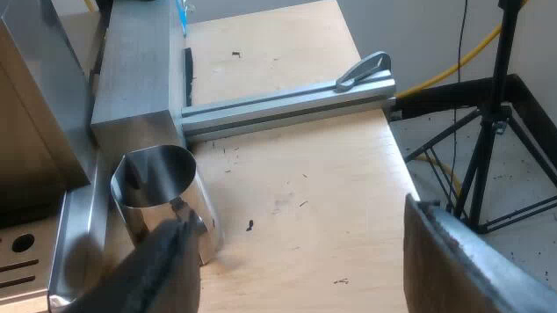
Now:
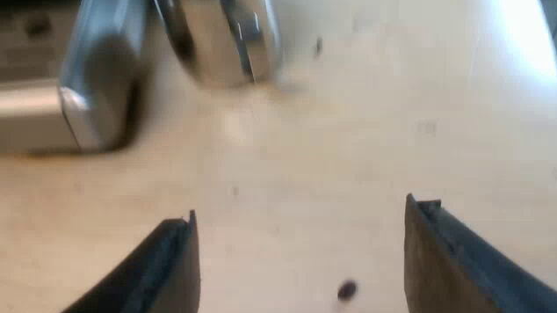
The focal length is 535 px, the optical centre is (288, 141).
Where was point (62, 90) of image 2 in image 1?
[50, 298]
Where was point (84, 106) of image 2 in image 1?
[66, 302]
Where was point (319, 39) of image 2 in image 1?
[250, 220]
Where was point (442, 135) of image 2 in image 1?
[353, 283]
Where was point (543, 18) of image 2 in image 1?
[412, 182]
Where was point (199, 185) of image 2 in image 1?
out of view
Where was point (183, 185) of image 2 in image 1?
out of view
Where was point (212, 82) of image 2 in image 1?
hidden
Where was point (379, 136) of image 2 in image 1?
[306, 291]
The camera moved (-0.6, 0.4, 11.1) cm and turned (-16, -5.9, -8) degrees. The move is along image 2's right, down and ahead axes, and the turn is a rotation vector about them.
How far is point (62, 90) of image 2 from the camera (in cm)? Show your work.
Same point in image 1: (50, 298)
Lens distortion: small
With the camera's turn undone = (50, 298) rotated by (16, 5.9, 8) degrees = (112, 114)
Parallax in x = 112 - 62 = 50 px
Pixels from centre = 112 - 288 = -176 px
Depth = (focal length * move right - pixels from centre * move ahead) / parallax = (535 * (-0.6) - (-176) * 11.1) / 50 = (-321 - (-1953.6)) / 50 = 1632.6 / 50 = 32.7 cm
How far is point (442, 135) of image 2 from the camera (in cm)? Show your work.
Same point in image 1: (353, 283)
Lens distortion: small
With the camera's turn undone = (353, 283) rotated by (16, 5.9, 8) degrees = (397, 143)
Parallax in x = 397 - 442 = -45 px
Pixels from centre = 397 - 288 = 109 px
Depth = (focal length * move right - pixels from centre * move ahead) / parallax = (535 * (-0.6) - 109 * 11.1) / (-45) = (-321 - 1209.9) / (-45) = -1530.9 / (-45) = 34.0 cm
